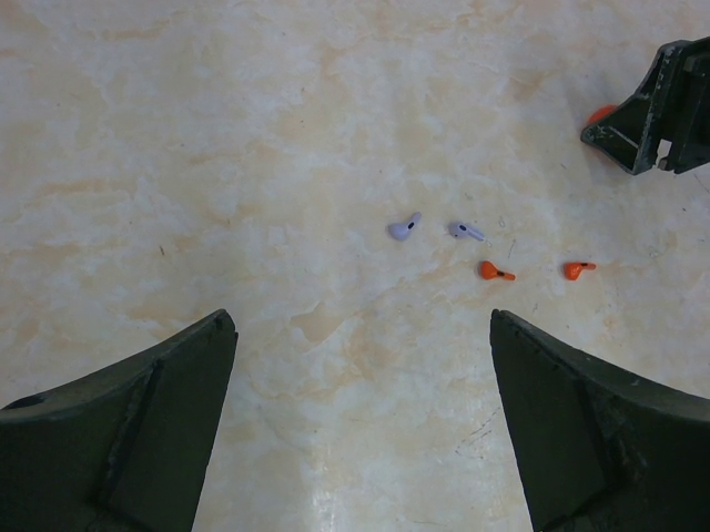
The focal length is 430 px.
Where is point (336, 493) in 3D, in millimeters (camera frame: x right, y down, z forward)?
(-18, 170, 322)

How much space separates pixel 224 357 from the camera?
139 mm

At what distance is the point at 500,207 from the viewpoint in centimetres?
39.4

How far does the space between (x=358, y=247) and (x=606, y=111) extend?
0.28 metres

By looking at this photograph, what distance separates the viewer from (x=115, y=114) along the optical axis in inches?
14.17

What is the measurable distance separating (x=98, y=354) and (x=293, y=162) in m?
0.21

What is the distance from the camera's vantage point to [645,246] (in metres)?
0.41

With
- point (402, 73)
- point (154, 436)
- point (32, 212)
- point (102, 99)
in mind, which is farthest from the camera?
point (402, 73)

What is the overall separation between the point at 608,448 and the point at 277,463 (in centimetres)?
28.9

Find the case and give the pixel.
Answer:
(600, 114)

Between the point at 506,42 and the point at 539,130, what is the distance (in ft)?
0.33

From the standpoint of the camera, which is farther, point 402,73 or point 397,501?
point 402,73

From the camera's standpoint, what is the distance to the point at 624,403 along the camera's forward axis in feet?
0.24

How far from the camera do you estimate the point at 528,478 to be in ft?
0.38

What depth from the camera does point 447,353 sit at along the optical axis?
35.7 centimetres

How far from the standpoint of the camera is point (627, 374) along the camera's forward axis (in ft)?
0.30

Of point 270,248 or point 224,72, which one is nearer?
point 270,248

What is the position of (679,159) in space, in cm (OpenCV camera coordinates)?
(25.0, -8.4, 33.5)
